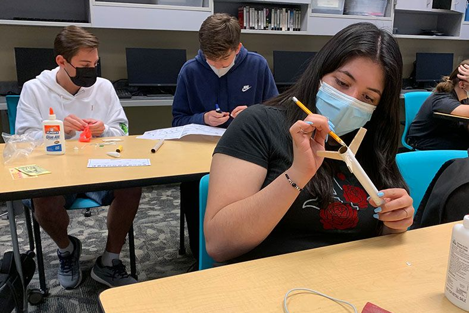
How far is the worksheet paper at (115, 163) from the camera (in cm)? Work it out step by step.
Endpoints: (87, 163), (151, 163)
Physical span ~ 26.8 cm
Span in the image = 151 - 87 = 64 px
Focal length ~ 400 px
Distance = focal length * physical span / span in the image = 400 * 26.8 / 64 = 167.5 cm
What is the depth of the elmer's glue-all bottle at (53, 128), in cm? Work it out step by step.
Endpoints: (51, 107), (55, 154)
Physical span ~ 20.6 cm
Span in the image = sqrt((55 - 51)**2 + (154 - 107)**2) = 47 px
Distance = focal length * physical span / span in the image = 400 * 20.6 / 47 = 175.3 cm
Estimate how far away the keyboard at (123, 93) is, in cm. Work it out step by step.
Endpoints: (116, 93), (131, 94)
Physical span ~ 12.8 cm
Span in the image = sqrt((131 - 116)**2 + (94 - 93)**2) = 15 px
Distance = focal length * physical span / span in the image = 400 * 12.8 / 15 = 341.3 cm
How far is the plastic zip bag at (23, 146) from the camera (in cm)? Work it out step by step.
Endpoints: (4, 143), (40, 143)
Physical span ~ 15.6 cm
Span in the image = 40 - 4 = 36 px
Distance = focal length * physical span / span in the image = 400 * 15.6 / 36 = 173.3 cm
